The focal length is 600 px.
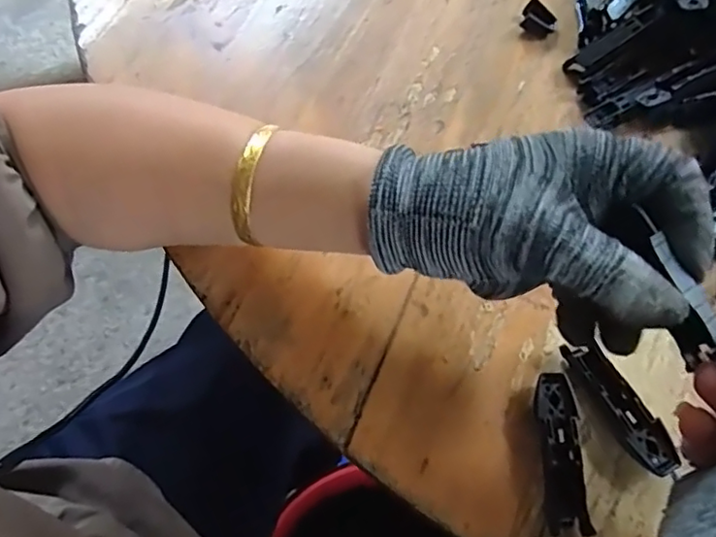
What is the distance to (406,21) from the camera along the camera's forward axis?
0.39 meters

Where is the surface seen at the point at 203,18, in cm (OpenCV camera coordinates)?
(-9.9, -16.0, 38.5)

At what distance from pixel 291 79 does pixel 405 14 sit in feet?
0.29

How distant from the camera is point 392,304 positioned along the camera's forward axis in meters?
0.30

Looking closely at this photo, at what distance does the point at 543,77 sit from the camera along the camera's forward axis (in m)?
0.37

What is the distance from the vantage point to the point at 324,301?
11.85 inches

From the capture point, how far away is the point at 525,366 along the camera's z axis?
0.29 metres

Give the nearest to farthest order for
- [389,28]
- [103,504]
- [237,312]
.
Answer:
1. [237,312]
2. [389,28]
3. [103,504]

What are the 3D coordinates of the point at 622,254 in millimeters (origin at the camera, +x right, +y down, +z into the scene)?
(90, -5, 203)

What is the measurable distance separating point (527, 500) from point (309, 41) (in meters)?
0.29

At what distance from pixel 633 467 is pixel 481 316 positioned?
96 mm

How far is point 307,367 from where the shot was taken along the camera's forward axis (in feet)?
0.94

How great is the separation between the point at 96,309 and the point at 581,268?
3.645 feet

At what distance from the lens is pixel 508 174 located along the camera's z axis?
211 millimetres

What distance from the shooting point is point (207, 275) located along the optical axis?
30.8cm

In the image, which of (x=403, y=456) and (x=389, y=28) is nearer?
(x=403, y=456)

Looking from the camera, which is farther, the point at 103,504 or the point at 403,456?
the point at 103,504

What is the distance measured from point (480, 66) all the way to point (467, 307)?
161mm

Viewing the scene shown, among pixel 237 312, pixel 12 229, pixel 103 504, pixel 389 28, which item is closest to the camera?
pixel 12 229

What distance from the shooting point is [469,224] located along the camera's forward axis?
210 millimetres

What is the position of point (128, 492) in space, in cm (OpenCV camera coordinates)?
(-17.8, 17.4, 46.3)

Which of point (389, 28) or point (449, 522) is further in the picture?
point (389, 28)

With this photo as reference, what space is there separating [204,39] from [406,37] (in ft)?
0.42
